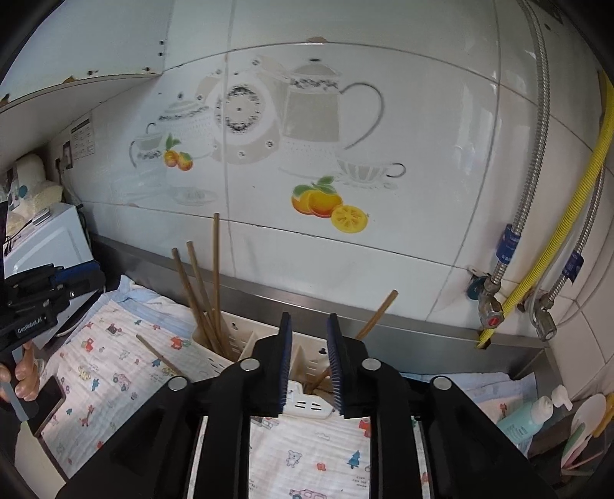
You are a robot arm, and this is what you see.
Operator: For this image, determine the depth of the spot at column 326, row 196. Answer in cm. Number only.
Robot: 28.2
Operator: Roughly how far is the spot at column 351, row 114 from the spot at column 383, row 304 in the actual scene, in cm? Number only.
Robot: 21.1
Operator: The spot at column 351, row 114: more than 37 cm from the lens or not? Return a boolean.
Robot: false
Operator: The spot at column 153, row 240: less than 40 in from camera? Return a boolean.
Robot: true
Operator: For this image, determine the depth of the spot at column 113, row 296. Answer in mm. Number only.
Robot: 454
